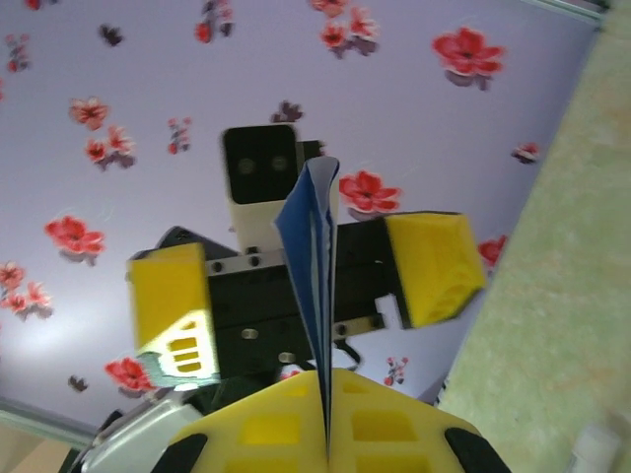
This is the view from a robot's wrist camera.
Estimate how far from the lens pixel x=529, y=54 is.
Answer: 24.2 in or so.
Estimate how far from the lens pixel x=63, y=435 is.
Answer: 30.9 in or so.
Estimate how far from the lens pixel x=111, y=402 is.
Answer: 31.0 in or so.
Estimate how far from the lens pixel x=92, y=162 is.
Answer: 27.3 in or so.
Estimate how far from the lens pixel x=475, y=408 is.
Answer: 20.5 in or so.
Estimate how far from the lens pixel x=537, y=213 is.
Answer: 20.8 in or so.
